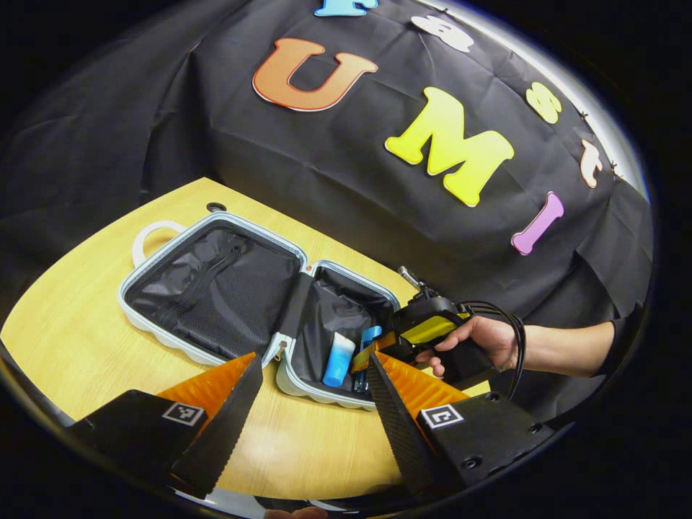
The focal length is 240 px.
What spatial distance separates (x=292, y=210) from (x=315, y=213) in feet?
0.230

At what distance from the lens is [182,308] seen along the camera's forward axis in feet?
0.780

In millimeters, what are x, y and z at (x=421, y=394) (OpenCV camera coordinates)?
(39, 74, 90)

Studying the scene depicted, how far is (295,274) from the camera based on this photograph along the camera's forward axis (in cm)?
42.6

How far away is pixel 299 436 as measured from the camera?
0.224 metres

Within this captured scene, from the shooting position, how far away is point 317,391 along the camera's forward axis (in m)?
0.241

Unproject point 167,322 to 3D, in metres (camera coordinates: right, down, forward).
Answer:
(-0.207, 0.085, 0.202)

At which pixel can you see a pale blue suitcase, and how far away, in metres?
(155,328), 0.179 metres

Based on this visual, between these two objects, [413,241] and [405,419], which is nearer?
[405,419]

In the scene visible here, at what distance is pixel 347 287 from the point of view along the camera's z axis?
0.504m

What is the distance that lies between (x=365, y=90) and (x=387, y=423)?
2.321ft

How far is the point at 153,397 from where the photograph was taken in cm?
5.3

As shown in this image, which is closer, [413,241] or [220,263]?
[220,263]

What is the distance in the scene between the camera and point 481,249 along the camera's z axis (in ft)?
2.358

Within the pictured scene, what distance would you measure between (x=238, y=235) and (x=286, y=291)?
0.171 meters

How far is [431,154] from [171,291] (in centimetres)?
68.6

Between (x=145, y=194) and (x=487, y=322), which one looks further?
(x=145, y=194)

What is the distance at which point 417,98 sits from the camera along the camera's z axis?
1.515 feet
